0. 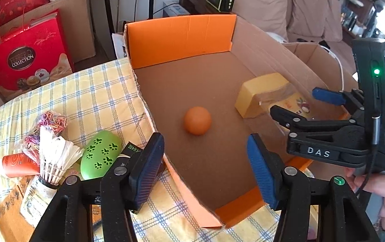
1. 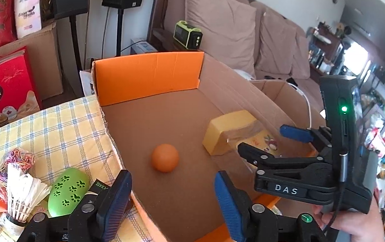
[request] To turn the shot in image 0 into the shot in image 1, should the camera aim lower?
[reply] No.
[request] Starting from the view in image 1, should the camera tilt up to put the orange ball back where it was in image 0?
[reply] No.
